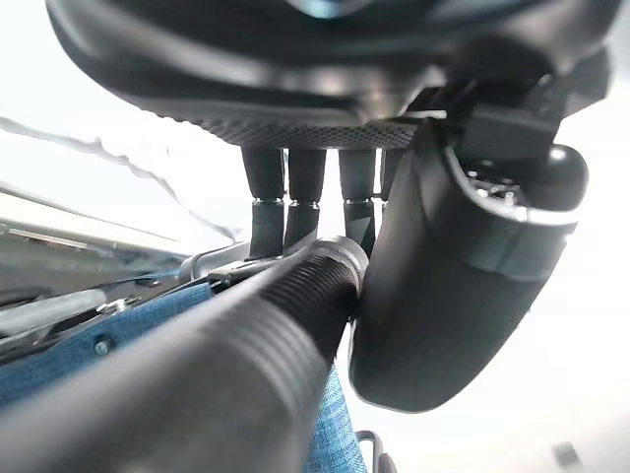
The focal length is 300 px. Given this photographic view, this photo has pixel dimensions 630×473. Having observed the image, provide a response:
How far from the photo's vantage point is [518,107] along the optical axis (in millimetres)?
51

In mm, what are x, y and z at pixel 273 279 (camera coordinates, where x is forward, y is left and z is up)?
(74, 14, -8)

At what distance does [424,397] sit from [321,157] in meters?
0.099

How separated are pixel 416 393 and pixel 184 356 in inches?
2.28

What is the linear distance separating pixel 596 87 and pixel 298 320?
70mm

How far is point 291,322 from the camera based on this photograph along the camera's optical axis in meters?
0.062

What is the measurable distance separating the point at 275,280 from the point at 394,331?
3.1cm

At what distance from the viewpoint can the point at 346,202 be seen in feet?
0.465

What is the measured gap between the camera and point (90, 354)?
85mm

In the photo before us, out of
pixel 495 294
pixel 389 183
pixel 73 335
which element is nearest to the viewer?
pixel 495 294

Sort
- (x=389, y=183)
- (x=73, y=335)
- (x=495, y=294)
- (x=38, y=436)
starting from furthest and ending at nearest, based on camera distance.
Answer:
1. (x=389, y=183)
2. (x=73, y=335)
3. (x=495, y=294)
4. (x=38, y=436)

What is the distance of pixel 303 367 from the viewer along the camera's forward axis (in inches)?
2.27

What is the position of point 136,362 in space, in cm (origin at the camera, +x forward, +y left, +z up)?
(4.7, 3.0, -1.8)

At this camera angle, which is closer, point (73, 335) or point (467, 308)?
point (467, 308)

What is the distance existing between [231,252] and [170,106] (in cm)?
15.5

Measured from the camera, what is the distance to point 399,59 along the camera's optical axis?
0.047 metres

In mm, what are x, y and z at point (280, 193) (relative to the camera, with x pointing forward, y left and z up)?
(139, 23, 25)

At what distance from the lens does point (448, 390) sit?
7.5 centimetres

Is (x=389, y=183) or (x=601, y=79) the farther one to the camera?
(x=389, y=183)

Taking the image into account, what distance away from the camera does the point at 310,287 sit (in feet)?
0.250

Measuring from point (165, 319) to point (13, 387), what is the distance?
0.190 ft

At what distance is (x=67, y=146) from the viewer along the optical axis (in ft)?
0.882
